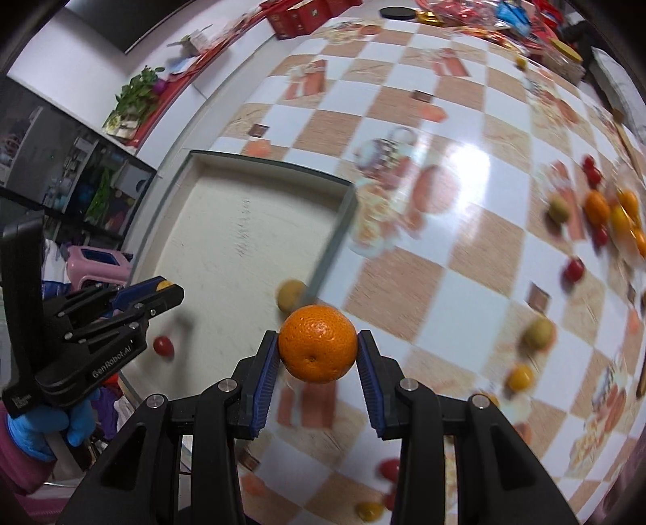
Which side edge of the image, right or left, would the red tomato at x=162, y=345 reach if pushed sideways along the longest route out?
Right.
If a cord tied at the lens exactly reached the red tomato at x=162, y=345, would it be too short for the yellow fruit at x=517, y=376?
No.
An arm moving in from the image's left side grabs the first object it reaches horizontally. Which is it, the olive-yellow fruit at x=290, y=290 or the yellow fruit at x=517, y=376?
The olive-yellow fruit.
If someone pokes the right side of the red tomato at x=162, y=345 from the camera's perspective, does it slide farther or closer with respect to the yellow fruit at x=517, y=376?
Farther.
When painting this scene from back to front, would the mandarin at x=317, y=338 be painted before the red tomato at x=162, y=345?
No.
